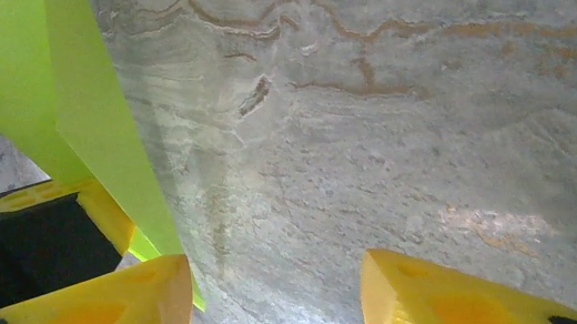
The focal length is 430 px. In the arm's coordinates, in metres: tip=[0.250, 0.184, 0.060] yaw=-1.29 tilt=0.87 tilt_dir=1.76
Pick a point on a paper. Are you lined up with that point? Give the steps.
Paper: pixel (18, 48)
Going straight down, the gripper lands at: (402, 193)
Error right in the picture ≈ -0.138 m
Error up in the picture ≈ 0.029 m
Picture right, in the arm's axes = (cos(yaw), sin(yaw)) = (cos(-1.29), sin(-1.29)) = (0.277, -0.961)
Picture up, in the arm's axes = (-sin(yaw), cos(yaw)) = (0.961, 0.277)
Move = error right × picture right + error up × picture up = -0.138 × (0.277, -0.961) + 0.029 × (0.961, 0.277) = (-0.010, 0.141) m
New position = tip + move = (0.250, 0.184) + (-0.010, 0.141) = (0.240, 0.325) m
Distance to move = √((-0.010)² + 0.141²) = 0.141 m
Lined up (within 0.02 m)? 0.141 ≥ 0.02, so no
